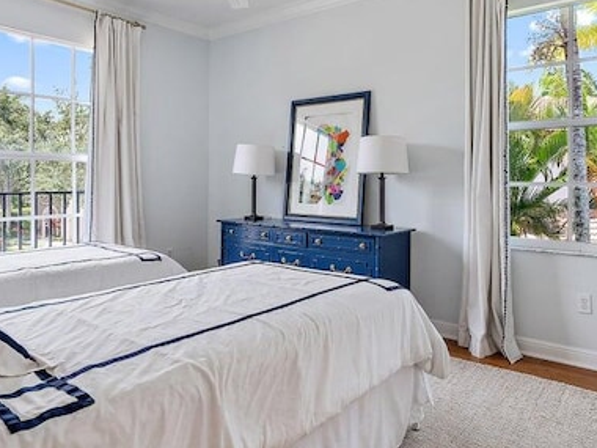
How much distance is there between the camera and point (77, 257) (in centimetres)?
316

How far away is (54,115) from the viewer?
4.09 m

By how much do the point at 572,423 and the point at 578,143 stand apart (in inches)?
67.1

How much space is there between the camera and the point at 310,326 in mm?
1650

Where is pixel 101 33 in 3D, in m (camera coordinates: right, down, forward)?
(-1.67, -1.62, 4.10)

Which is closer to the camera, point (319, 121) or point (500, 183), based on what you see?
point (500, 183)

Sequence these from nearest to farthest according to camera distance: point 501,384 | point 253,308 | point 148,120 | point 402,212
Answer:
point 253,308, point 501,384, point 402,212, point 148,120

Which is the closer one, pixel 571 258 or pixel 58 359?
pixel 58 359

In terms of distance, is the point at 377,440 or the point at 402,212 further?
the point at 402,212

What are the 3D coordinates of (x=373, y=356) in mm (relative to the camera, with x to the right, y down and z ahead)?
(281, 484, 1854)

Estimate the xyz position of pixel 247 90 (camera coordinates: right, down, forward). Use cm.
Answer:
(-50, -133, 475)

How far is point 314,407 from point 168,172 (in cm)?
367

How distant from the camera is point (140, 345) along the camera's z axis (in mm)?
1425

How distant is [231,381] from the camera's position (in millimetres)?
1345

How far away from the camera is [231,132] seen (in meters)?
4.93

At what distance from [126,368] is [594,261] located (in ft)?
9.34

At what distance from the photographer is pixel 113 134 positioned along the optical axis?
4237 millimetres

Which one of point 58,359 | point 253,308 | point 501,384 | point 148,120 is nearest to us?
point 58,359

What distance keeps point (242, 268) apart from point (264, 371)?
1.08m

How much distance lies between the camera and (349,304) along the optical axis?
6.15ft

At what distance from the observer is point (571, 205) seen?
310cm

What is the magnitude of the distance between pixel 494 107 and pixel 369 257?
1.30m

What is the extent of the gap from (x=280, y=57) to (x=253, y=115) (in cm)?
62
